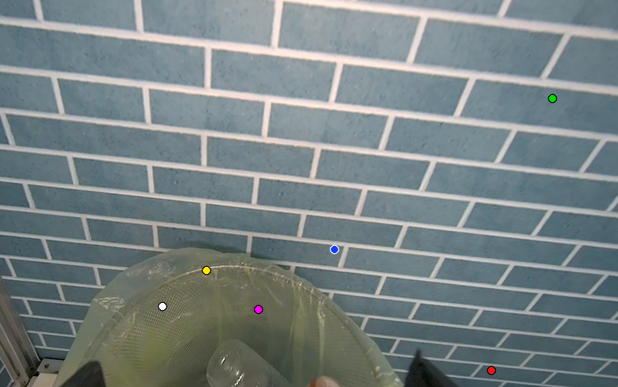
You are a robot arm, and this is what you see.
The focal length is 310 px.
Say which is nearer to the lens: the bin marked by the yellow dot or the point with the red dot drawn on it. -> The bin marked by the yellow dot.
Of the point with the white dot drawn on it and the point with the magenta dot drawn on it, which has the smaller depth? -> The point with the white dot drawn on it.
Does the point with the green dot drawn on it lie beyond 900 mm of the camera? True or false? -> False.
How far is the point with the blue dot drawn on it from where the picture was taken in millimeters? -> 418 mm.
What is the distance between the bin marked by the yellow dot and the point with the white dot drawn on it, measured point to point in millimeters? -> 58 mm.
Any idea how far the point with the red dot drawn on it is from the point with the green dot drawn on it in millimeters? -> 446 mm.
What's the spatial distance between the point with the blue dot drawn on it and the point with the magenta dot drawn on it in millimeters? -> 122 mm.
